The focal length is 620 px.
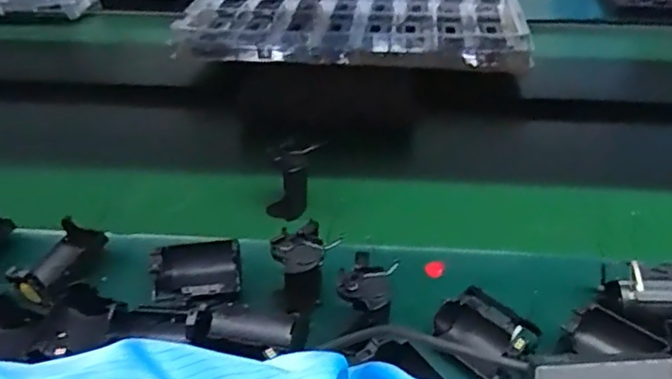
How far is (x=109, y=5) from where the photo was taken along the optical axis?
1.183 meters

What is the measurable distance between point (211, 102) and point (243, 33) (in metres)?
0.113

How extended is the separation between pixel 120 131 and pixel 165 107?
0.234 feet

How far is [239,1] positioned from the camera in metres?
1.001

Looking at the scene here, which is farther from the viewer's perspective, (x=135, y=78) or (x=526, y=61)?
(x=135, y=78)

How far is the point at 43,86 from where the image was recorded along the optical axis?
3.042 ft

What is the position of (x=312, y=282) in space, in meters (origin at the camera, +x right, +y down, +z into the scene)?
(-0.019, 0.077, 0.515)

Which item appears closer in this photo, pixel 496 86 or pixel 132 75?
pixel 496 86

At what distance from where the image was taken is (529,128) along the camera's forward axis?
0.781 meters

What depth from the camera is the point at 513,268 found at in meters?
0.522

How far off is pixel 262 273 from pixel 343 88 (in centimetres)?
33.9

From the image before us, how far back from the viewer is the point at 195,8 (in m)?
0.977

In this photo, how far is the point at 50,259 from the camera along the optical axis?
0.572 meters

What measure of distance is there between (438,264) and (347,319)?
0.097 meters

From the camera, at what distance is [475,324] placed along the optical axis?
491 millimetres

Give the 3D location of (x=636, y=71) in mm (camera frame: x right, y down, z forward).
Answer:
(494, -193, 975)

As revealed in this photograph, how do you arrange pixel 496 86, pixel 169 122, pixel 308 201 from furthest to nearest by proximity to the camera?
pixel 169 122 > pixel 496 86 > pixel 308 201

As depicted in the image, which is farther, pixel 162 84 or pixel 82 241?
pixel 162 84

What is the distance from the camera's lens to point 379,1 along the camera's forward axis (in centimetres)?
97.4

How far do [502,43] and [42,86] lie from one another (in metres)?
0.656

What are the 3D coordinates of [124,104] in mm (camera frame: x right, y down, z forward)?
(-289, -117, 883)

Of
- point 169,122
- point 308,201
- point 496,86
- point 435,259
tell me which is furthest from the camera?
point 169,122

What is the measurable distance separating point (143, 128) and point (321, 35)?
281 mm
